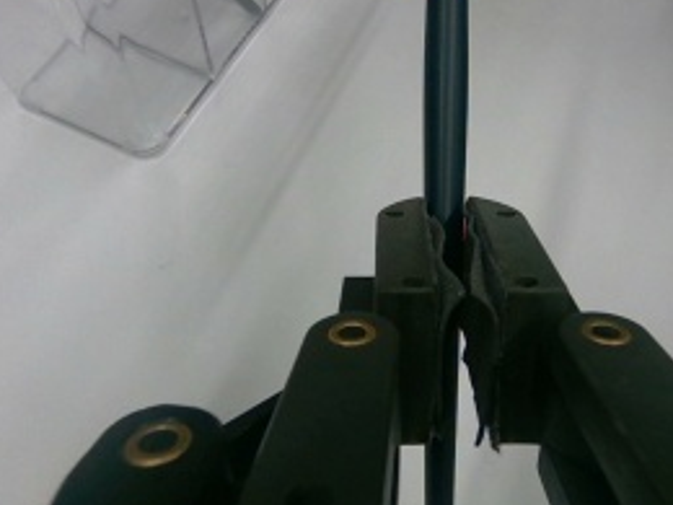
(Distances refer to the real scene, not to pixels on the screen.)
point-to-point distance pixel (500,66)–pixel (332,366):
207 millimetres.
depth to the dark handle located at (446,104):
101 millimetres.
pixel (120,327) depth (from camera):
187 millimetres.
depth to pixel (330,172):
214 millimetres.
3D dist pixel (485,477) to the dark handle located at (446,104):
119 millimetres.
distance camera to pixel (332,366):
70 millimetres.
